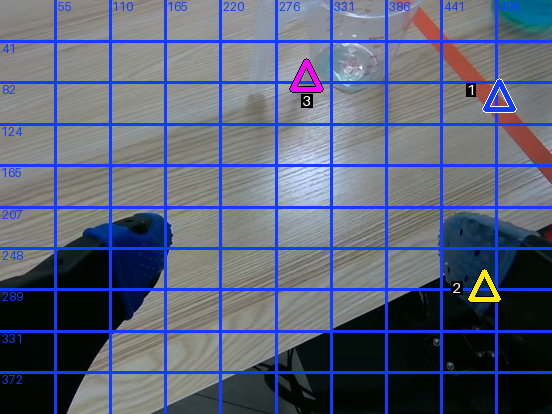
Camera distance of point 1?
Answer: 30.5 centimetres.
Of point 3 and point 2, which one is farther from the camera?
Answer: Point 3.
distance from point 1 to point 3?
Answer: 17.7 centimetres.
